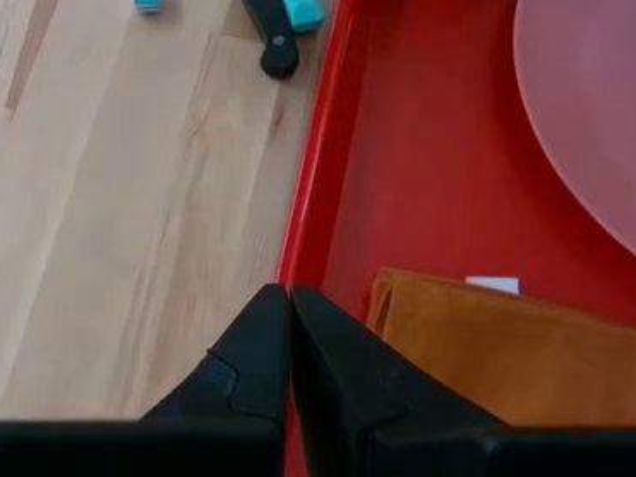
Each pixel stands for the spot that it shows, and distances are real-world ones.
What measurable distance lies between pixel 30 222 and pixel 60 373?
0.077 m

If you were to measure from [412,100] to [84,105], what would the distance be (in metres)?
0.173

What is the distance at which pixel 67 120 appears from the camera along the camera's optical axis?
10.92 inches

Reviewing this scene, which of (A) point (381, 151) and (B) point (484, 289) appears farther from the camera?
(A) point (381, 151)

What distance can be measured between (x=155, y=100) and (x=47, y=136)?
0.060 meters

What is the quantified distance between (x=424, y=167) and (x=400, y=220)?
3.1cm

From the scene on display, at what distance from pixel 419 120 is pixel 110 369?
197 mm

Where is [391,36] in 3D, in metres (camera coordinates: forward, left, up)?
(0.303, -0.039, 0.109)

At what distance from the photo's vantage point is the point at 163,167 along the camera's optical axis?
0.909 feet

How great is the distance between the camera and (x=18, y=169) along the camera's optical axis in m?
0.269

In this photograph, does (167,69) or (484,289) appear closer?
(484,289)

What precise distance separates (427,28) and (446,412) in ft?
0.920

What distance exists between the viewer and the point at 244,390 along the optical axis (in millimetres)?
65

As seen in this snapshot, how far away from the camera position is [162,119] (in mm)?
283

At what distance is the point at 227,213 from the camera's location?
0.901ft

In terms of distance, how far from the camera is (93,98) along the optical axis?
28.2 cm

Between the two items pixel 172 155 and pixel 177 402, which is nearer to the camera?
pixel 177 402

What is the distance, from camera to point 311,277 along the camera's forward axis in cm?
26.2

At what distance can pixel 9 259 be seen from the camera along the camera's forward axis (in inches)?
10.18

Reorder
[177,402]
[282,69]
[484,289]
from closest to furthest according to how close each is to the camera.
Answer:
1. [177,402]
2. [484,289]
3. [282,69]

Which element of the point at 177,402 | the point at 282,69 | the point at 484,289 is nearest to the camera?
the point at 177,402

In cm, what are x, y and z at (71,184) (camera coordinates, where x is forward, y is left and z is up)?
(27.0, 12.7, 2.8)

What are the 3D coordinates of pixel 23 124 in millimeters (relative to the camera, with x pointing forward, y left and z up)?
(275, 157, 61)
